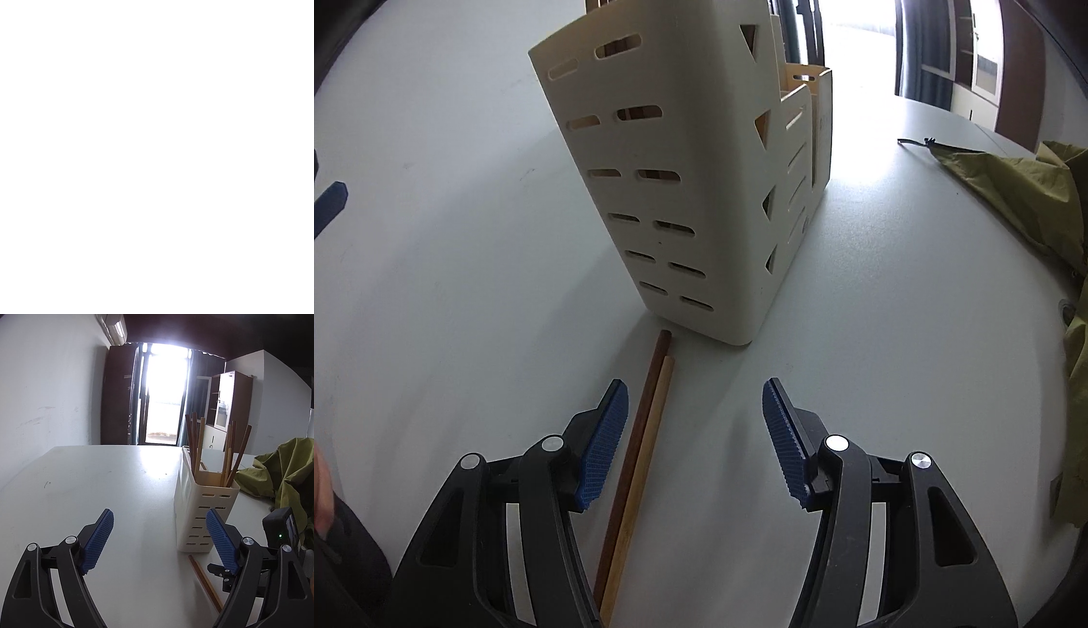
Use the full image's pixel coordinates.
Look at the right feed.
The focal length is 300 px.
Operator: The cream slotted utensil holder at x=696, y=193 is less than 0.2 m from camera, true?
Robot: Yes
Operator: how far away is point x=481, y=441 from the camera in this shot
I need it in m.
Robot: Approx. 0.156 m
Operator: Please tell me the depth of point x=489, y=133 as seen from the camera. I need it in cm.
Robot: Approx. 54.9 cm
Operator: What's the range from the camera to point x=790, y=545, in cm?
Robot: Approx. 10.1 cm
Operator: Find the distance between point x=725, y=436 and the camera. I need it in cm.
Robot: Approx. 14.0 cm
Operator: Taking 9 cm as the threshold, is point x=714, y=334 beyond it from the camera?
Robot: Yes
